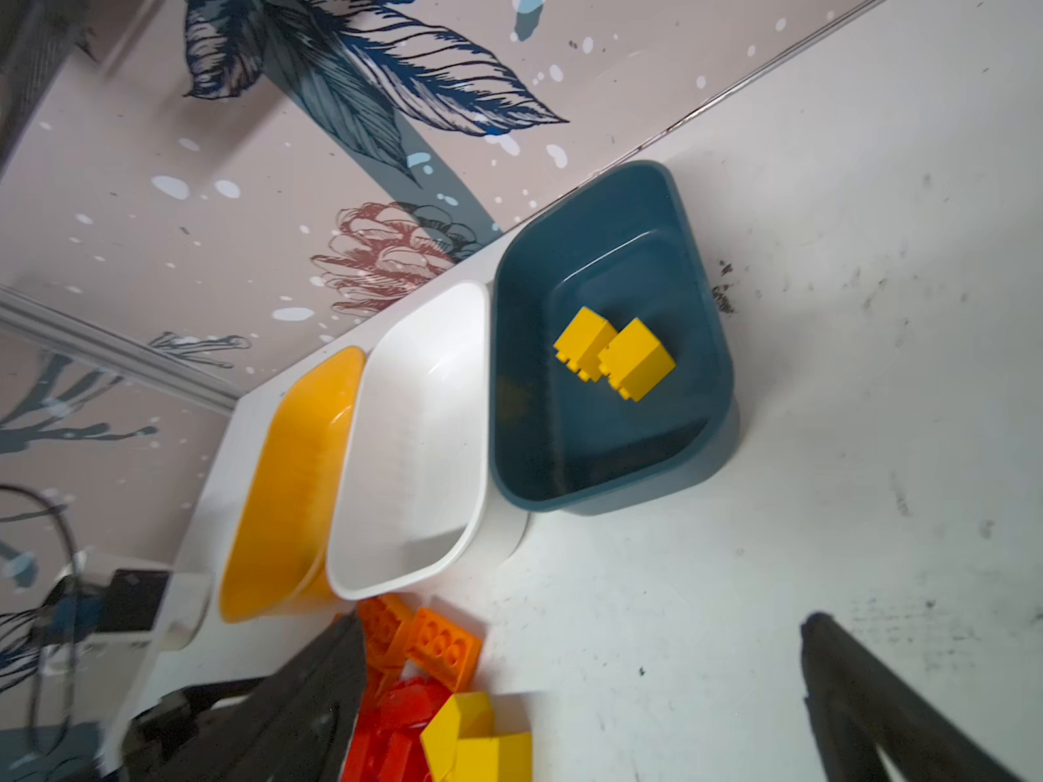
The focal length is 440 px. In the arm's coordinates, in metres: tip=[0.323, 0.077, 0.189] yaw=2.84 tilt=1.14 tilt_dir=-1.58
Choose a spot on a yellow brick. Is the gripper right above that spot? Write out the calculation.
Yellow brick: at (635, 362)
Spot straight below the gripper: (769, 666)
Offset right in the image ≈ -0.040 m
Offset up in the image ≈ 0.167 m
Image right, in the arm's axes = (cos(yaw), sin(yaw)) = (cos(2.84), sin(2.84)) = (-0.955, 0.297)
Image up, in the arm's axes = (-sin(yaw), cos(yaw)) = (-0.297, -0.955)
Move = offset right × image right + offset up × image up = -0.040 × (-0.955, 0.297) + 0.167 × (-0.297, -0.955) = (-0.011, -0.171) m
New position = tip + move = (0.323, 0.077) + (-0.011, -0.171) = (0.312, -0.094) m
Distance to move = √((-0.011)² + (-0.171)²) = 0.171 m
Lined up (within 0.02 m)? 0.171 ≥ 0.02, so no
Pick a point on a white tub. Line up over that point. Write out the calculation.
White tub: at (422, 514)
Spot straight below the gripper: (769, 666)
Offset right in the image ≈ -0.272 m
Offset up in the image ≈ 0.119 m
Image right, in the arm's axes = (cos(yaw), sin(yaw)) = (cos(2.84), sin(2.84)) = (-0.955, 0.297)
Image up, in the arm's axes = (-sin(yaw), cos(yaw)) = (-0.297, -0.955)
Move = offset right × image right + offset up × image up = -0.272 × (-0.955, 0.297) + 0.119 × (-0.297, -0.955) = (0.224, -0.194) m
New position = tip + move = (0.323, 0.077) + (0.224, -0.194) = (0.547, -0.117) m
Distance to move = √(0.224² + (-0.194)²) = 0.296 m
Lined up to begin with (within 0.02 m)? 0.296 ≥ 0.02, so no
